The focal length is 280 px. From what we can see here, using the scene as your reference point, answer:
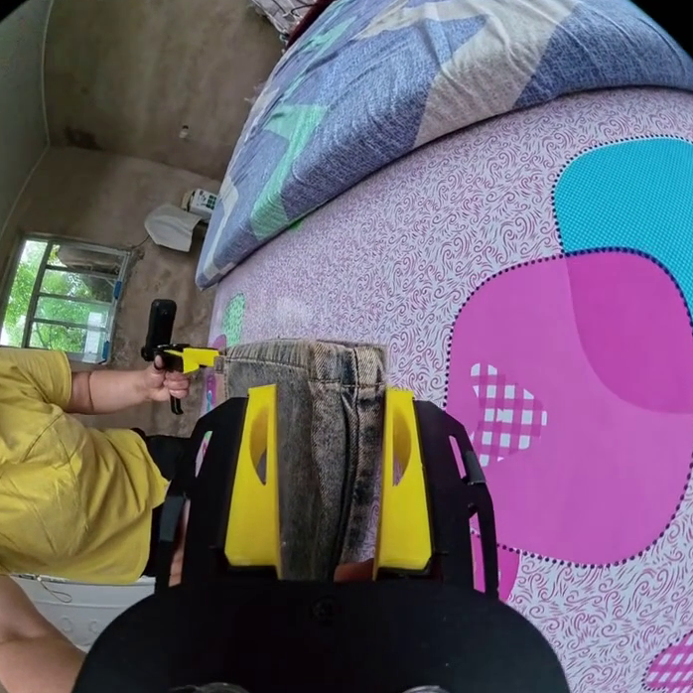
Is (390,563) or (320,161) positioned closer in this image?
(390,563)

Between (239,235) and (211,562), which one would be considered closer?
(211,562)

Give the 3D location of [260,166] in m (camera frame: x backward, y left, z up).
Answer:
(-0.354, 0.116, 0.266)

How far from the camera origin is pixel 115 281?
245.2 centimetres

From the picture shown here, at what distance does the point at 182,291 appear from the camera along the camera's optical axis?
282.2 cm

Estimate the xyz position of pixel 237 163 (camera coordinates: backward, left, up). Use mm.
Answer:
(-507, 217, 399)

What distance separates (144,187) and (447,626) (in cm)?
408.8

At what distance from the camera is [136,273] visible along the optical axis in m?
2.530

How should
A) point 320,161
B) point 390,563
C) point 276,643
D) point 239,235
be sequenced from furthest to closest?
point 239,235, point 320,161, point 390,563, point 276,643

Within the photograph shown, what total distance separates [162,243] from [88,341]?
132.9 cm

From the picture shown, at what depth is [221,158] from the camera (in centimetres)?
276.9

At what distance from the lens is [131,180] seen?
8.191 ft

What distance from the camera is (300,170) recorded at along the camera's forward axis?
0.884 feet

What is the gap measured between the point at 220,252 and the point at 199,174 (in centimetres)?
366.8

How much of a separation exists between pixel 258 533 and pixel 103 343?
344.6cm

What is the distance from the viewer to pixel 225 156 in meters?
2.742

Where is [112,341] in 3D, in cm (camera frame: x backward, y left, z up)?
(-231.0, 243.4, 15.9)

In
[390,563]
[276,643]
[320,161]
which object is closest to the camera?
[276,643]

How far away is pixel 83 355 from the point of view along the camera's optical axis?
2.181 meters

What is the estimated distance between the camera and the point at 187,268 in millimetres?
2874

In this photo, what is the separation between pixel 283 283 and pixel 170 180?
149.56 inches

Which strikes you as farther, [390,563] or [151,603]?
[390,563]

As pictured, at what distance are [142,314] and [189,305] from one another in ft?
1.758
